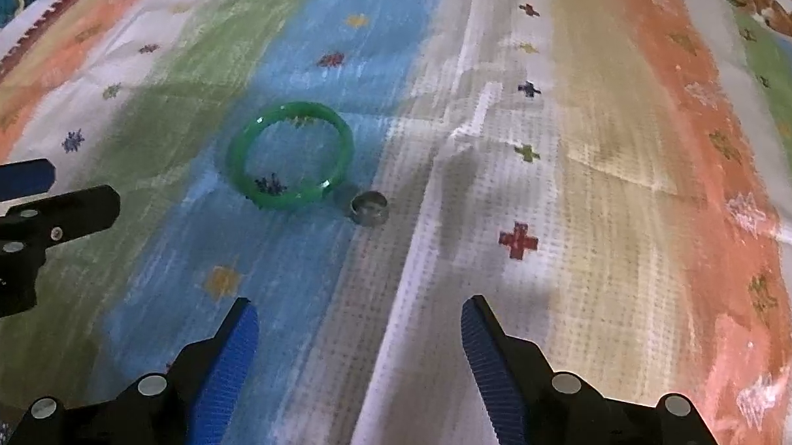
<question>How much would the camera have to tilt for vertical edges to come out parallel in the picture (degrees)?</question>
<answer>61°.</answer>
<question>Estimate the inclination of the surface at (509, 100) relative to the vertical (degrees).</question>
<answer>90°.</answer>
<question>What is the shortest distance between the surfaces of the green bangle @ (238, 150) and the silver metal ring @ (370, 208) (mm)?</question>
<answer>13 mm.</answer>
